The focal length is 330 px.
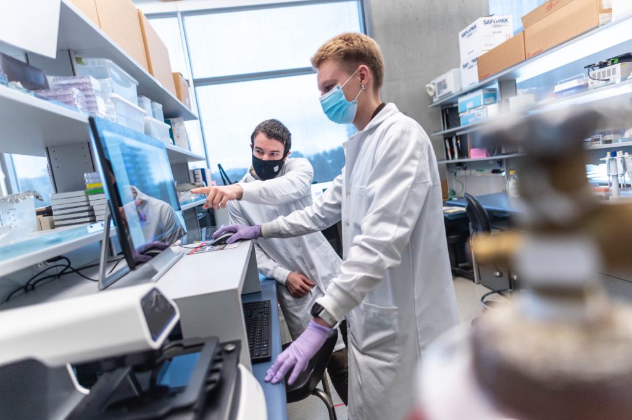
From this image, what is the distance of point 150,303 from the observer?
40cm

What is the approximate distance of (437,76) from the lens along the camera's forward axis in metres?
3.94

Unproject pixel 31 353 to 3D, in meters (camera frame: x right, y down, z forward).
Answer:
(-0.28, 0.14, 0.32)

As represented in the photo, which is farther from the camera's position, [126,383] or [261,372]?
[261,372]

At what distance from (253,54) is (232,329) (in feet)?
12.4

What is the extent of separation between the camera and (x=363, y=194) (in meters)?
1.06

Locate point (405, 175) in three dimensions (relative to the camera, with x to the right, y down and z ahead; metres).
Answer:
(0.24, -0.09, 0.90)

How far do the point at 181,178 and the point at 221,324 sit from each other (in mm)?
2380

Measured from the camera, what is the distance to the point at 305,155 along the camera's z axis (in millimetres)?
3951

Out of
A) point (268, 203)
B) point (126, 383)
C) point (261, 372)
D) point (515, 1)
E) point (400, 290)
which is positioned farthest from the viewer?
point (515, 1)

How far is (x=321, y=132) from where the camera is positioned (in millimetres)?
3955

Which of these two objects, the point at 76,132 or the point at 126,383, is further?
the point at 76,132

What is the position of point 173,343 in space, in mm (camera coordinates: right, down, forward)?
(-266, 248, 612)

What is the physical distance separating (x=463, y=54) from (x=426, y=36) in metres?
0.81

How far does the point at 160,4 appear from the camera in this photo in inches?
142

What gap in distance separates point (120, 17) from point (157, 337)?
5.69 ft

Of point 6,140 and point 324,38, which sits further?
point 324,38

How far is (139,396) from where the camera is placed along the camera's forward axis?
506 mm

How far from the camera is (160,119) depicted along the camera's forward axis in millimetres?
2080

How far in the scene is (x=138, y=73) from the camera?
65.9 inches

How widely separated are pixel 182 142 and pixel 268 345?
1.98m

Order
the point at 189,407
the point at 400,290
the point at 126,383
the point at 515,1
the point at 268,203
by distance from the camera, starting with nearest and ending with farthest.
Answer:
the point at 189,407 < the point at 126,383 < the point at 400,290 < the point at 268,203 < the point at 515,1

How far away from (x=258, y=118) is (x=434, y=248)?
3266mm
